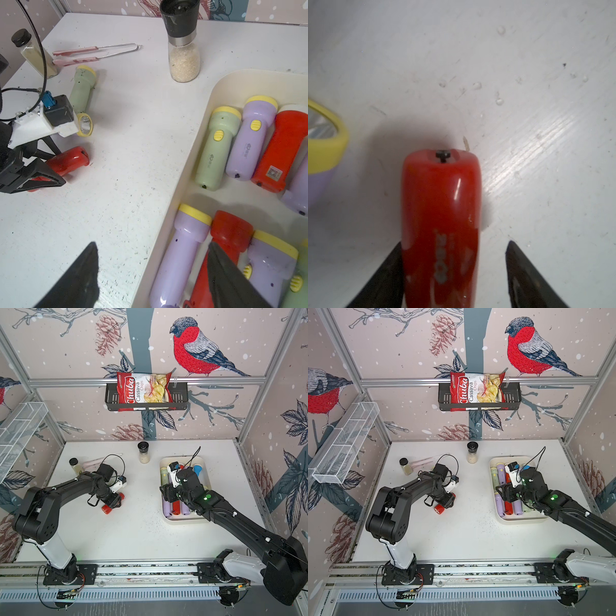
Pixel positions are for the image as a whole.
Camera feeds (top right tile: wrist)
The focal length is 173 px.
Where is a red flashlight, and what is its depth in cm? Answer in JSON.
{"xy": [441, 203], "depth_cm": 6.7}
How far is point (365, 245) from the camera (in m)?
0.10
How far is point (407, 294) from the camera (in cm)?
7.5
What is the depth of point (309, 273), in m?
0.10
